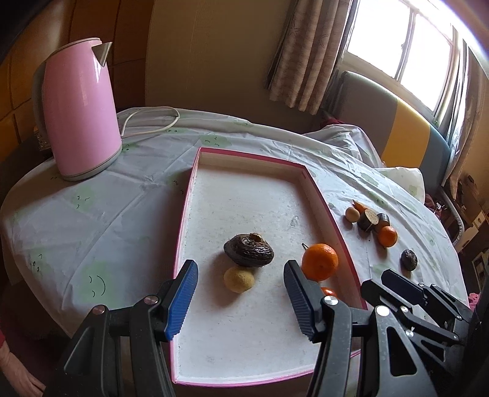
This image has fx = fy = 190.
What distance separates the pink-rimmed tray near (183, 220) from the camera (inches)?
Around 7.2 in.
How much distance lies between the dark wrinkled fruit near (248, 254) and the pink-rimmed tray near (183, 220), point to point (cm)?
Roughly 7.3 cm in a straight line.
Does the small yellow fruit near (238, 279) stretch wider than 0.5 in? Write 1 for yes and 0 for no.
1
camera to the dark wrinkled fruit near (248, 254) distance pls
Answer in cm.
16.5 cm, roughly.
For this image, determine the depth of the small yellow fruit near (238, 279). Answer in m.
The camera is 0.158 m from the small yellow fruit near (238, 279).
